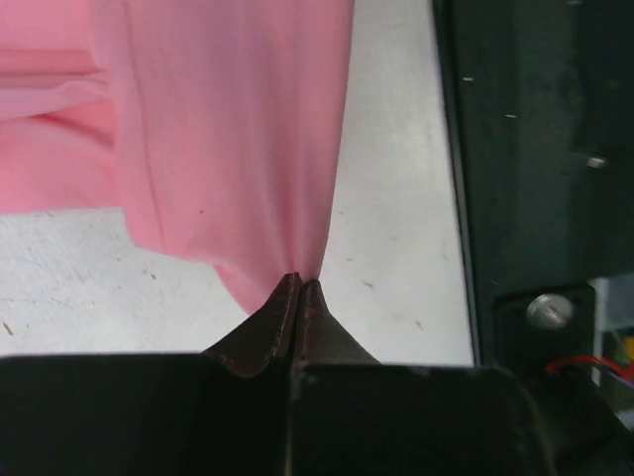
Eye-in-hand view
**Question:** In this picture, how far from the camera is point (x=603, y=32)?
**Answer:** approximately 8.3 inches

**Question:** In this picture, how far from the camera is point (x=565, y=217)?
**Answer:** approximately 10.0 inches

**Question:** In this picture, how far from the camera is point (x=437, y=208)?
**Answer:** approximately 10.0 inches

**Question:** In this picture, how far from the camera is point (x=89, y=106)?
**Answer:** approximately 9.0 inches

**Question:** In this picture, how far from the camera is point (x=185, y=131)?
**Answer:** approximately 9.1 inches

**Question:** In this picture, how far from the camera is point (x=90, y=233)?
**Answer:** approximately 10.4 inches

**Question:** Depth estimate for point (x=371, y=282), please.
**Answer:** approximately 11.0 inches

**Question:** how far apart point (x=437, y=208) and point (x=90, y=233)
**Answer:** approximately 9.2 inches

